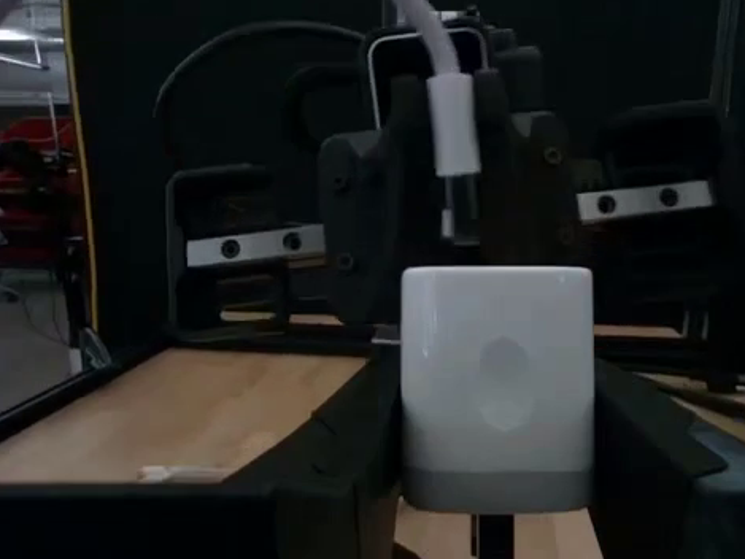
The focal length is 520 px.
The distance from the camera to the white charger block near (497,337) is 8.5cm.
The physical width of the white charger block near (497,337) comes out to 3.1cm.
